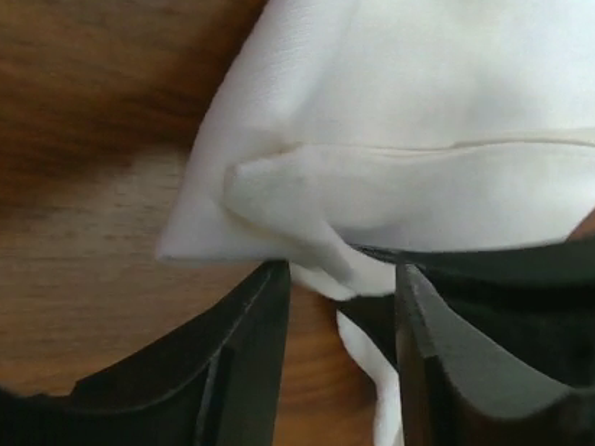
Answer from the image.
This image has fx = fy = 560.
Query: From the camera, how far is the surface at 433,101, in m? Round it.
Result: It's 0.22 m away.
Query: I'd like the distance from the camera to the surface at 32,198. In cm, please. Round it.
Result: The depth is 17 cm.
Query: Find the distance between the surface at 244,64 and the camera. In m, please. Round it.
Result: 0.16 m or so.
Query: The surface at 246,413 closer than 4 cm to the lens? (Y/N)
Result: N.
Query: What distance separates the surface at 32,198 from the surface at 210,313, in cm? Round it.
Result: Close to 8 cm.
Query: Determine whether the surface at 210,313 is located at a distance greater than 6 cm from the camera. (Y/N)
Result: Y.
